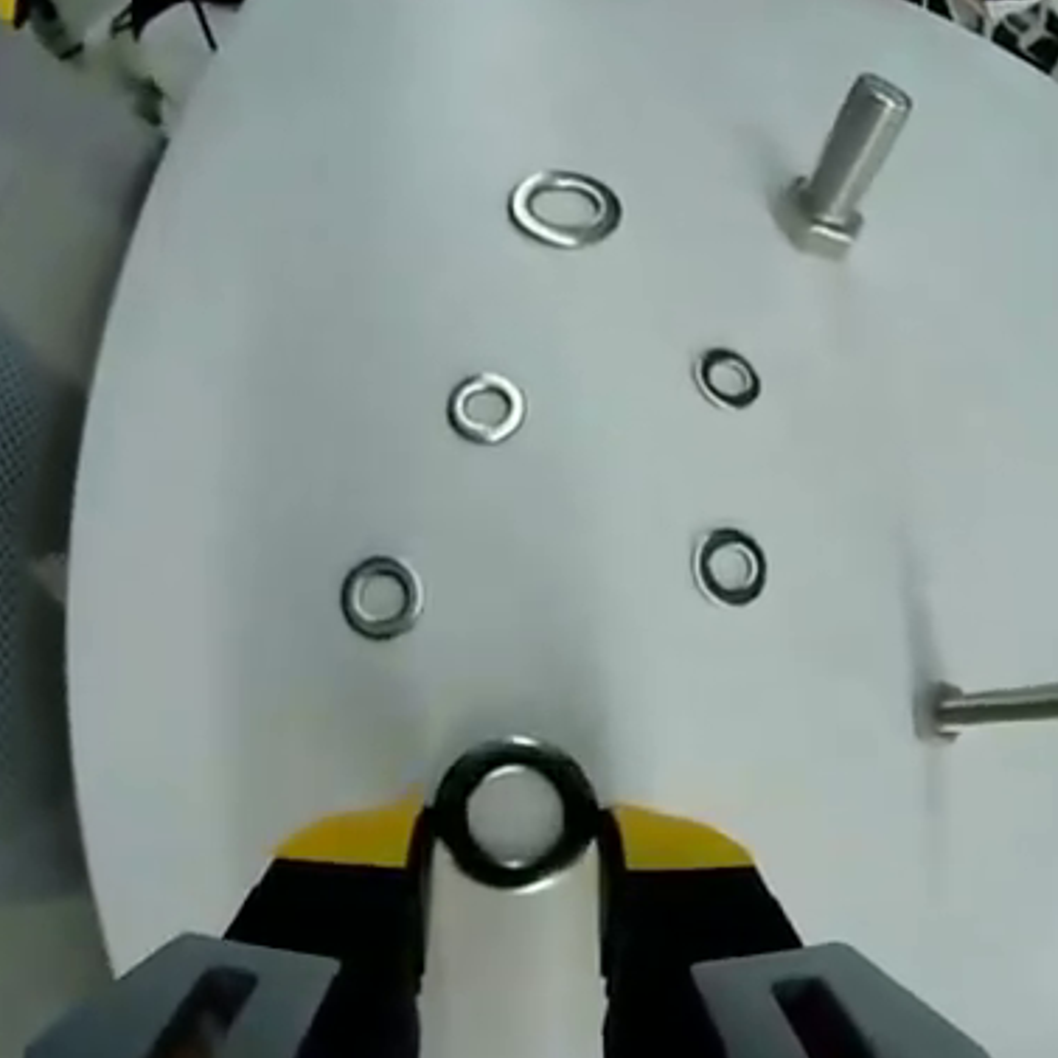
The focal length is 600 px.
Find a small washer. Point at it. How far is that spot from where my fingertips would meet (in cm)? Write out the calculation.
Where the fingertips would meet: pixel (506, 826), depth ≈ 12.5 cm
Small washer: pixel (377, 627), depth ≈ 13.2 cm
Ahead = object depth - fingertip depth = 13.2 - 12.5 = 0.7 cm
Right of the fingertips ≈ -2.9 cm
Down from the fingertips ≈ -4.5 cm
Distance = sqrt(ahead^2 + right^2 + down^2) = sqrt(0.7^2 + (-2.9)^2 + (-4.5)^2) = 5.4 cm
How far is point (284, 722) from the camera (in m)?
0.126
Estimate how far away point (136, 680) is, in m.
0.130
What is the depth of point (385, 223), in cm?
16.4
